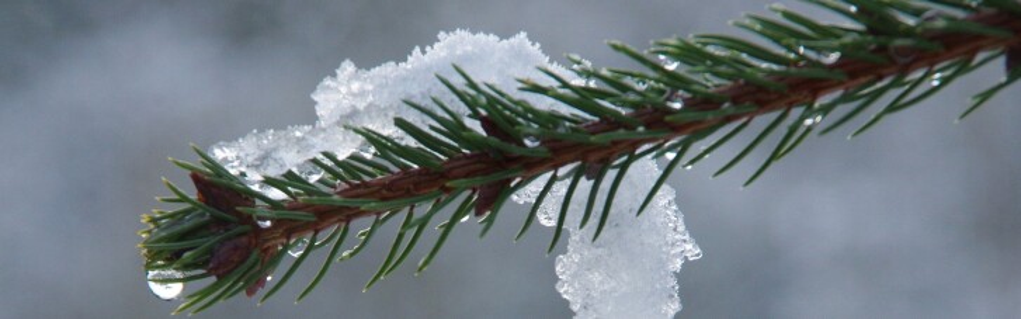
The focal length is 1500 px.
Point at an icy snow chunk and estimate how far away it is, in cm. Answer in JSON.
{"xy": [386, 101], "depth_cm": 19.7}
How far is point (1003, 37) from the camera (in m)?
0.170
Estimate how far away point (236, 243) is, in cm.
19.0
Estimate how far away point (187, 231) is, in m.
0.190
